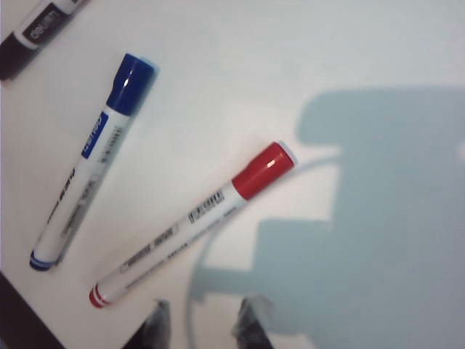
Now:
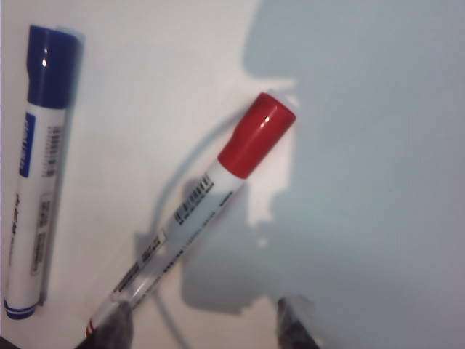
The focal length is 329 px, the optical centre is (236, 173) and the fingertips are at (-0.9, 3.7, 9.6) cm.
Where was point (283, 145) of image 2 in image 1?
[280, 183]
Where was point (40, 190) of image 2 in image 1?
[92, 171]
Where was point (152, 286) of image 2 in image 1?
[155, 266]
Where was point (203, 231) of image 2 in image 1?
[206, 233]
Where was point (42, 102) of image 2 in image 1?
[116, 107]
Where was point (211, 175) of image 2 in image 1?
[224, 191]
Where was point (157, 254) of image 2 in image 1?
[167, 242]
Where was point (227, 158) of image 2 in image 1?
[238, 182]
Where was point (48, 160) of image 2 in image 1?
[106, 150]
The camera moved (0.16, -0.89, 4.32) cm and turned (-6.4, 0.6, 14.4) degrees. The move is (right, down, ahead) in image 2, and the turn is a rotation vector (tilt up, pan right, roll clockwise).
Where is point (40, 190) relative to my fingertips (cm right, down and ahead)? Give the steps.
Match in image 1: (92, 171)
Lens distortion: small
Corrected for the turn = (92, 171) rotated by (6.4, -0.6, -14.4) degrees = (87, 171)
Disparity in x = 87 - 40 = 47 px
Pixels from centre = 87 - 236 = -149 px
Depth = (focal length * move right - pixels from centre * move ahead) / disparity = (329 * 0.16 - (-149) * 4.32) / 47 = (52.64 - (-643.68)) / 47 = 696.32 / 47 = 14.8 cm
Right of the camera = (x - centre x) * depth / focal length = (40 - 236) * 14.8 / 329 = -8.8 cm
Down from the camera = (y - centre y) * depth / focal length = (190 - 173) * 14.8 / 329 = 0.8 cm
Offset = (right, down, depth) - fingertips = (-8.8, 0.8, 14.8) - (-0.9, 3.7, 9.6) = (-7.9, -2.9, 5.2) cm
Between the fingers? no
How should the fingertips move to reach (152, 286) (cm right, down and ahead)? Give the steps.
Match in image 1: (155, 266)
Lens distortion: small
Corrected for the turn = (155, 266) rotated by (6.4, -0.6, -14.4) degrees = (174, 245)
Disparity in y = 245 - 286 = -41 px
Pixels from centre = 245 - 173 = 72 px
Depth = (focal length * move down - pixels from centre * move ahead) / disparity = (329 * (-0.89) - 72 * 4.32) / (-41) = (-292.81 - 311.04) / (-41) = -603.85 / (-41) = 14.7 cm
Right of the camera = (x - centre x) * depth / focal length = (152 - 236) * 14.7 / 329 = -3.8 cm
Down from the camera = (y - centre y) * depth / focal length = (286 - 173) * 14.7 / 329 = 5.0 cm
Offset = (right, down, depth) - fingertips = (-3.8, 5.0, 14.7) - (-0.9, 3.7, 9.6) = (-2.9, 1.3, 5.1) cm
Between the fingers? no
